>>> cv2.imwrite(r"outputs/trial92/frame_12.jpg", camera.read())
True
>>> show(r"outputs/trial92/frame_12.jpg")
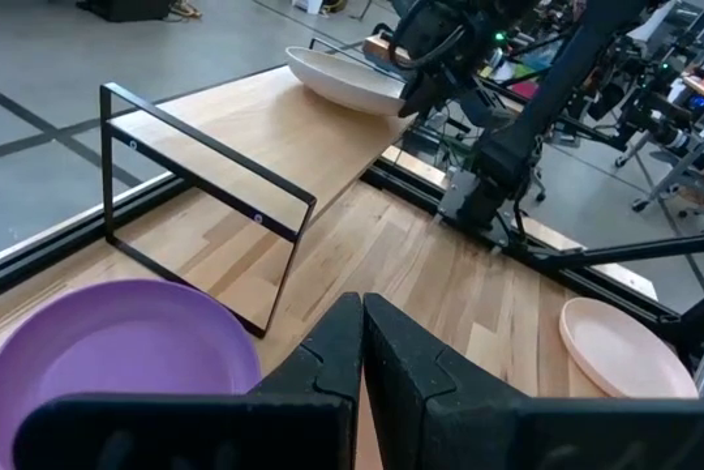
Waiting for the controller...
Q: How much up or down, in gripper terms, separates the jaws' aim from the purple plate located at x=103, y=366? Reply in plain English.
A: 16.2 cm down in the tool frame.
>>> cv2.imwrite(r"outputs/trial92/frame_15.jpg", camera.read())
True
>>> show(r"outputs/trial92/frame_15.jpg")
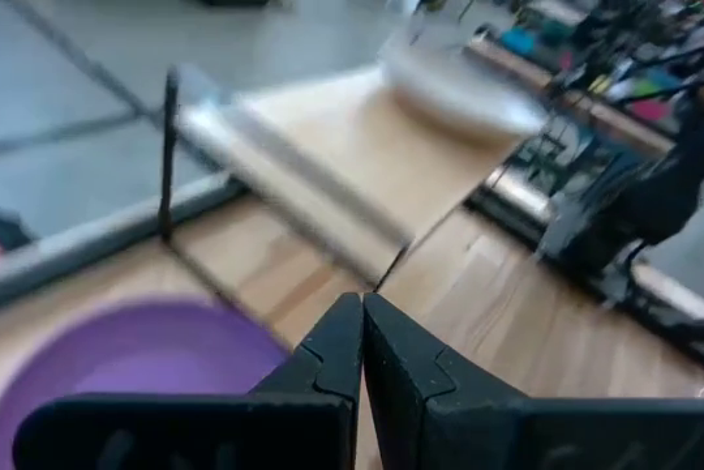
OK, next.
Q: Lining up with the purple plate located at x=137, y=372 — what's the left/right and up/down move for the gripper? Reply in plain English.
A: It needs 15.1 cm left and 14.4 cm down.
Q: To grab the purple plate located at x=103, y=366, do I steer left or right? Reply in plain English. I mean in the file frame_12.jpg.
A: Going by the photo, left.
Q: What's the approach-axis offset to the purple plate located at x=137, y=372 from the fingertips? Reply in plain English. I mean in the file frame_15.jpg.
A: 16.2 cm more.
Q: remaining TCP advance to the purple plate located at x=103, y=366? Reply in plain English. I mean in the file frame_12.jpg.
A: 19.3 cm along the approach axis.
